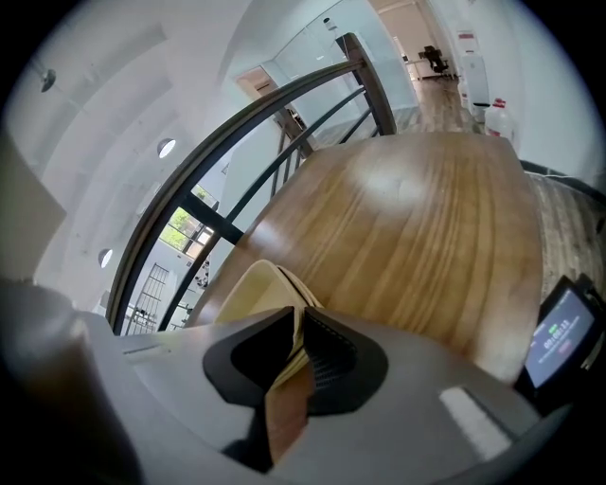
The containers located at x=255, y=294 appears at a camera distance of 17.4 cm.
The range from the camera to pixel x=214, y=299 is 34.1 cm.
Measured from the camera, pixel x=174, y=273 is 435.6 cm away.
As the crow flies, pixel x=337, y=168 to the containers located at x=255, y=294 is 33.9 cm.
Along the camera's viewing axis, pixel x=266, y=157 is 185.8 cm out.
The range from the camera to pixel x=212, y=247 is 46.4 cm.
